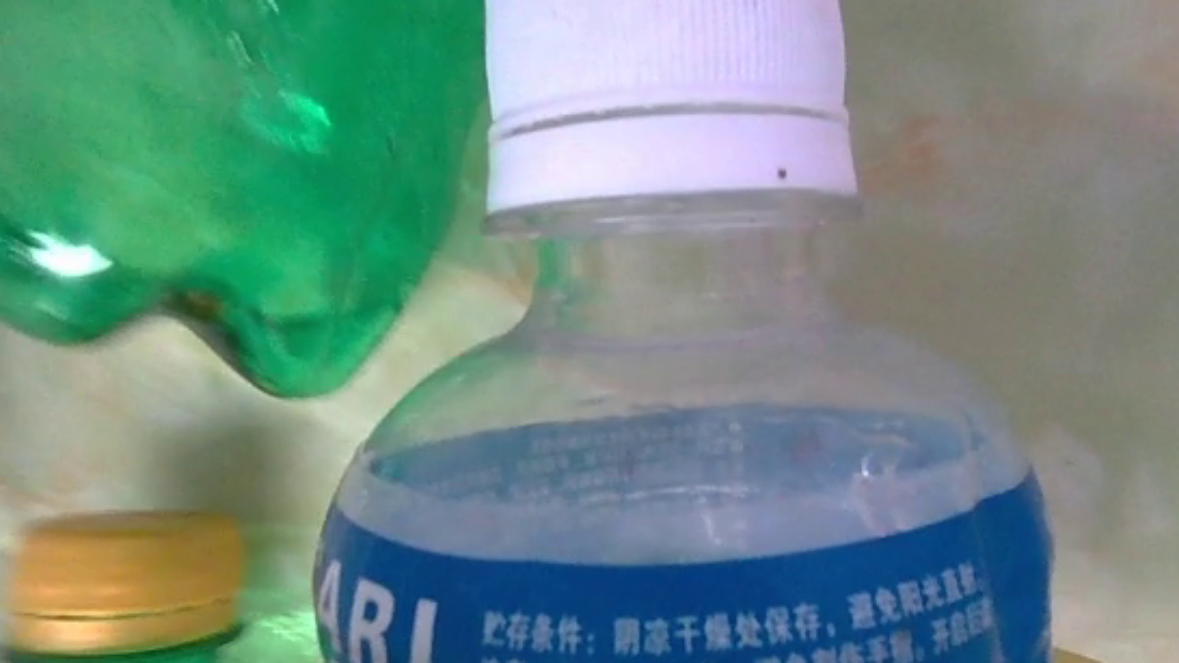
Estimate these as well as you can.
Operator: Switching this landscape shot to portrait by rotating it 90 degrees to the left, is the yellow cap @ x=113, y=582 below or above the blue-labelled bottle @ x=683, y=573?
1. below
2. above
Robot: 1
Operator: If you walked around to the far side and faced the camera, would the blue-labelled bottle @ x=683, y=573 be on your right or left relative to the yellow cap @ x=113, y=582?
1. left
2. right
Robot: 1
Operator: Pulled directly away from the camera, would the blue-labelled bottle @ x=683, y=573 lead the way ahead of the green plastic bottle @ x=232, y=48?
1. yes
2. no
Robot: 2
Operator: If the green plastic bottle @ x=232, y=48 and the blue-labelled bottle @ x=683, y=573 were towed in a line straight toward the camera, would the blue-labelled bottle @ x=683, y=573 be in front?
1. yes
2. no
Robot: 1
Operator: If pixel rows were numbered from the bottom of the photo upward, which of the green plastic bottle @ x=232, y=48 or the yellow cap @ x=113, y=582 would sit on a higher-numbered row?
1. the yellow cap
2. the green plastic bottle
Robot: 2
